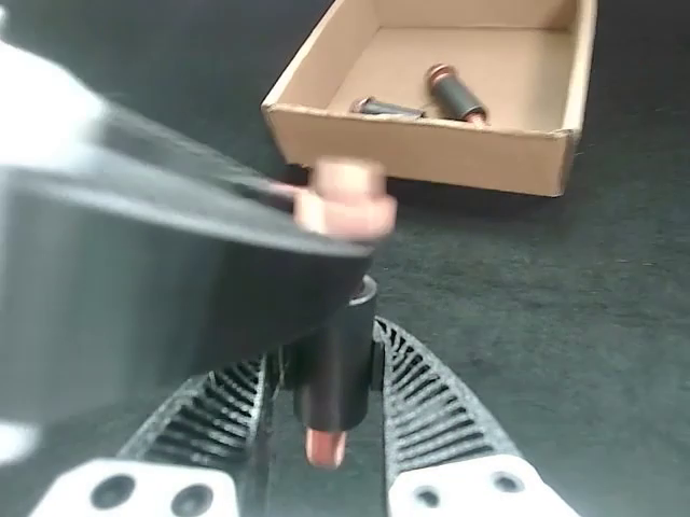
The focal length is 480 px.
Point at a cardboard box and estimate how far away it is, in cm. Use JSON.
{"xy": [521, 53], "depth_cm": 32.2}
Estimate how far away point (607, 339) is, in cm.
19.9
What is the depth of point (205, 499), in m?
0.073
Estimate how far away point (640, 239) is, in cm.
22.5
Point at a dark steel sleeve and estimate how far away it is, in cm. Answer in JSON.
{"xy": [331, 360], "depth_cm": 11.4}
